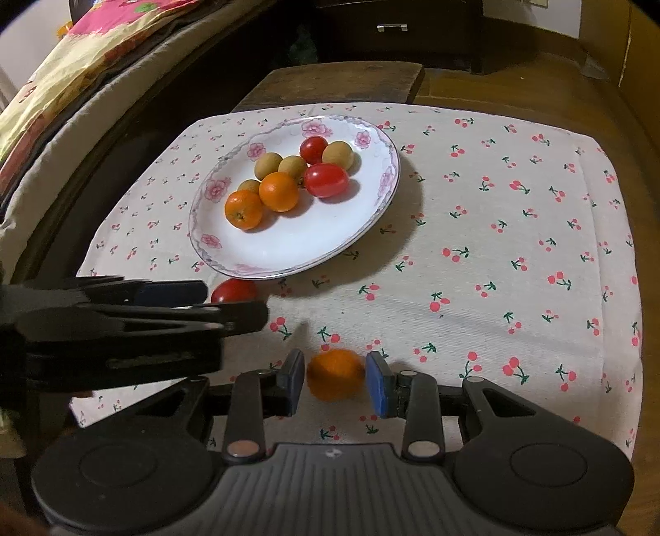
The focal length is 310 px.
Query: Measure pixel (505, 323) to the loose orange @ (335, 374), straight line.
Result: Best guess: 11.8 centimeters.
Query: So how far away from us is the cherry-print cloth @ (515, 247) in this picture?
Result: About 19.5 centimeters from the camera.
Query: What depth does the camera see the white floral plate @ (288, 251) at?
Result: 23.9 centimeters or so.
Query: what is distance of the loose tomato @ (234, 290) to the camera
Result: Close to 20.5 centimeters.
Query: What is the true 3D distance from pixel (440, 244) to the white floral plate @ (288, 251)?
Result: It's about 11.6 centimeters.
Query: Depth of pixel (440, 244) from the viewer?
Result: It's 21.3 centimeters away.
Query: How far does the camera sit from the loose orange @ (335, 374)?
Result: I'd say 13.5 centimeters.
